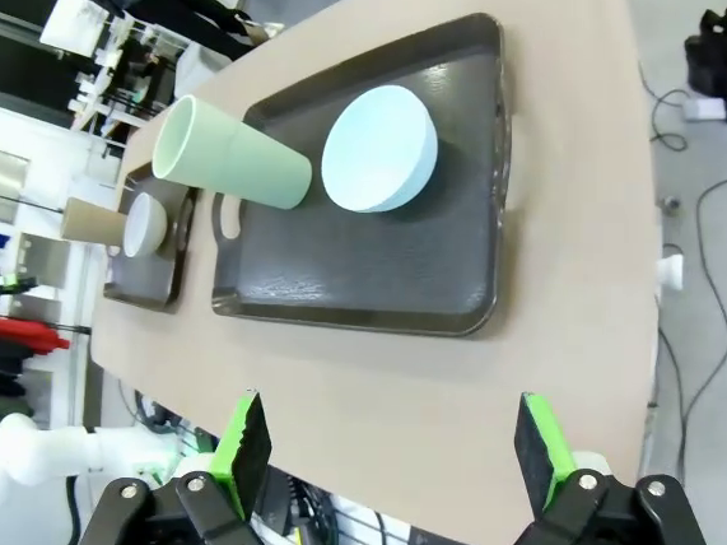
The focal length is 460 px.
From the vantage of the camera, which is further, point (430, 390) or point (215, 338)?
point (215, 338)

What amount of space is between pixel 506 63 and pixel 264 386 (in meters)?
0.424

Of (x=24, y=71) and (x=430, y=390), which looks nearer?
(x=430, y=390)

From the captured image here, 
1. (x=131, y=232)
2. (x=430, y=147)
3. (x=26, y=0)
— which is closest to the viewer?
(x=430, y=147)

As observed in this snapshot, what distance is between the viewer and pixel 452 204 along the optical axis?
0.381 meters

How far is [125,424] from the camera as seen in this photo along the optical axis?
2.935m

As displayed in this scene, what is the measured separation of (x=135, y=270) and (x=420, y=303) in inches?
27.49

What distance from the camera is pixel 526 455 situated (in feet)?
0.386

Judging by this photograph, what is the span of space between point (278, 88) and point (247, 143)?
0.726 ft

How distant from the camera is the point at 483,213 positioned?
36.1cm

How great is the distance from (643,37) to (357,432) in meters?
1.361

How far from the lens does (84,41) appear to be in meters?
2.442

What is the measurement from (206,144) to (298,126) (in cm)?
17.6

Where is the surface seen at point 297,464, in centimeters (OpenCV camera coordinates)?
(-7.1, 20.1, 45.6)

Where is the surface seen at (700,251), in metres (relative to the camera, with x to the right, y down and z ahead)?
(0.824, -0.052, 0.921)

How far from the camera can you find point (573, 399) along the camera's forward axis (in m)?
0.288

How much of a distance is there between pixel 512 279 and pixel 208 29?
8.492ft

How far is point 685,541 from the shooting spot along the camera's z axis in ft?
0.215

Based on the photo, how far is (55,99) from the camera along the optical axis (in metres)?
3.264

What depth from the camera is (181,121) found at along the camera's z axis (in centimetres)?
44.7

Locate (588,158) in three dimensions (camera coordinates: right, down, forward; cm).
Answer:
(16.8, -8.5, 31.1)

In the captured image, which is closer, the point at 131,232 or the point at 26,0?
the point at 131,232

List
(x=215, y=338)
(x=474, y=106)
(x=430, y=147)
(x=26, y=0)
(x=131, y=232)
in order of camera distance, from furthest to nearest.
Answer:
1. (x=26, y=0)
2. (x=131, y=232)
3. (x=215, y=338)
4. (x=474, y=106)
5. (x=430, y=147)
